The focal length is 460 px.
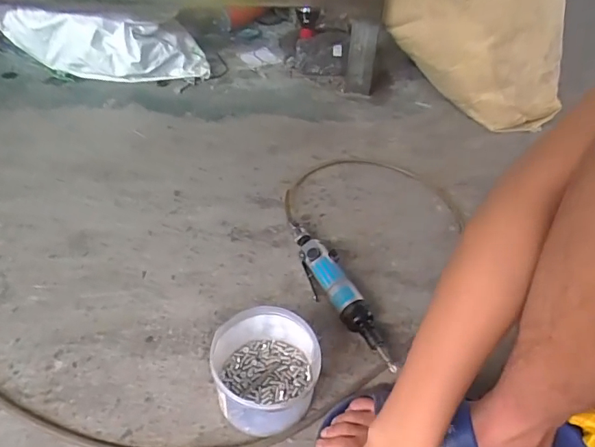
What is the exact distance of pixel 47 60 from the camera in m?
1.046

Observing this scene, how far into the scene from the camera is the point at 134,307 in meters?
0.619

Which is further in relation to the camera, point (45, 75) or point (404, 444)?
point (45, 75)

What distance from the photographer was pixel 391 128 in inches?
38.17

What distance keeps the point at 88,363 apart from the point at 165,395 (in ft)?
0.356

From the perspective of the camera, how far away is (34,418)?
20.03 inches

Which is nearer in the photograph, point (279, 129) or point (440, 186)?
point (440, 186)

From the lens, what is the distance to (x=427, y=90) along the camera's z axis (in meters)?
1.073

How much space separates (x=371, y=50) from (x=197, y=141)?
1.392 feet

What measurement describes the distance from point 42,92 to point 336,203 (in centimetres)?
71.9

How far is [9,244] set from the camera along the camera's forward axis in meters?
0.692

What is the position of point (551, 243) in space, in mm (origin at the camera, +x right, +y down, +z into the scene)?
(155, 12, 279)

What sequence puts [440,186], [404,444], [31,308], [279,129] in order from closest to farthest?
[404,444], [31,308], [440,186], [279,129]

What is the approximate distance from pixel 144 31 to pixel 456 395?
954 millimetres

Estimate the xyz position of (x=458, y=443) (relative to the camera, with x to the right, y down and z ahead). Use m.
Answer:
(0.153, 0.208, 0.432)

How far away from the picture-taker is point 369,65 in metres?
1.012

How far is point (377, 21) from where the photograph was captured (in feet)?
3.109

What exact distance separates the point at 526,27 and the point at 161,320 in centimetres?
83.9

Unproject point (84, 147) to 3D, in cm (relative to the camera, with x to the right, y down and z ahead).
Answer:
(-40.0, -14.4, 85.8)

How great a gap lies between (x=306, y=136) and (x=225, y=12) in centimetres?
51.5

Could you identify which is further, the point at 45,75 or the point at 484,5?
the point at 45,75

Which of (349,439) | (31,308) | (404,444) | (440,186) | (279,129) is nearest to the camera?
(404,444)

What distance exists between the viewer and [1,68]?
1083 mm
